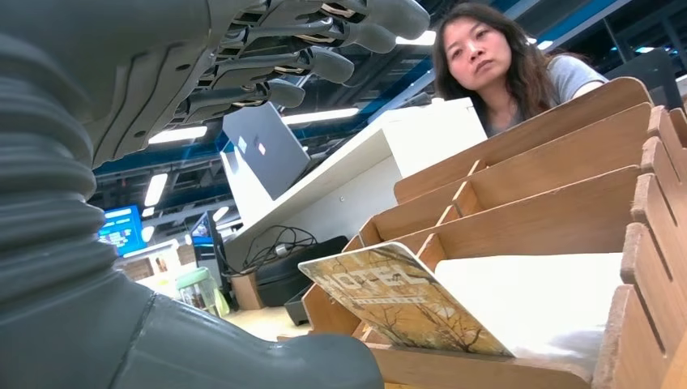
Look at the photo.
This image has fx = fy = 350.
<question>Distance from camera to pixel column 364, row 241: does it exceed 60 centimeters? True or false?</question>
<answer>false</answer>
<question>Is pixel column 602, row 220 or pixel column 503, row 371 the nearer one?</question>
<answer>pixel column 503, row 371</answer>
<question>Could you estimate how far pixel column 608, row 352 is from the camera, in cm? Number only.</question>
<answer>7.4</answer>
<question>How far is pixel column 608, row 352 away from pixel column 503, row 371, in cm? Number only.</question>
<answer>2.5</answer>
